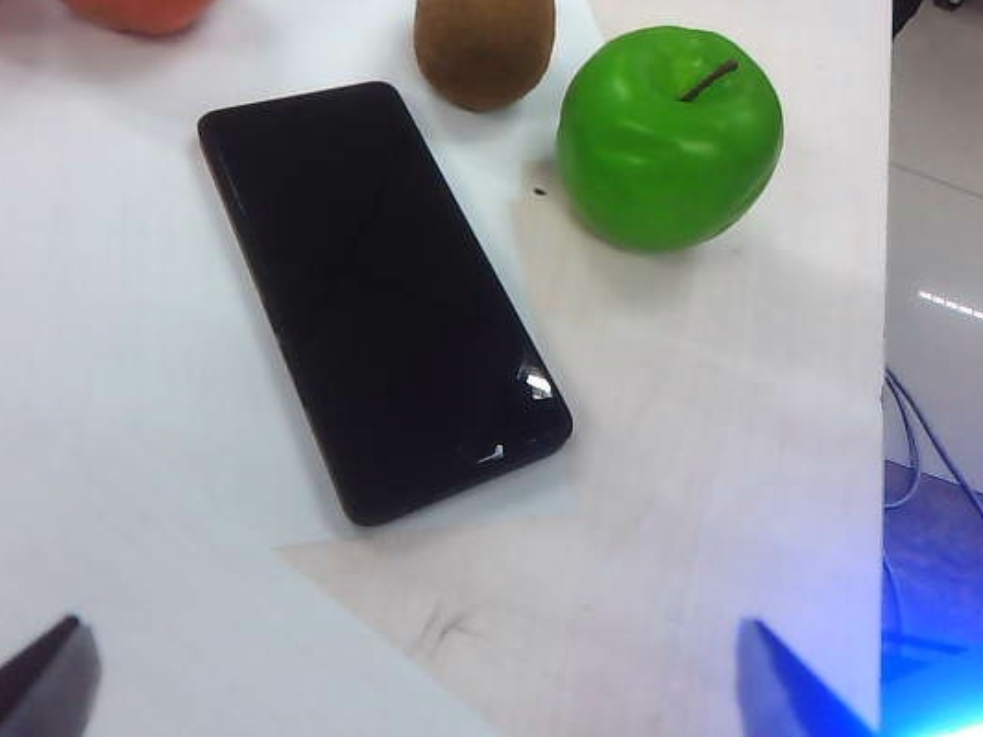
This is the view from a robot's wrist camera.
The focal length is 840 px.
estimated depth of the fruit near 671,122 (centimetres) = 28.3
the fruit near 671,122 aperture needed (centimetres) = 7.7
